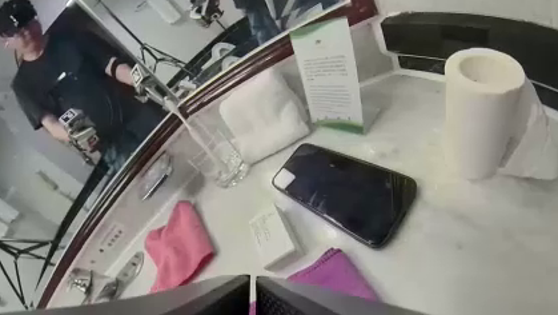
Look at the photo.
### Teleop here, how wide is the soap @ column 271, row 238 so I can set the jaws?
roughly 4.5 centimetres

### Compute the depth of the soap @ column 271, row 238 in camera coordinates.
I'd say 21.5 centimetres.

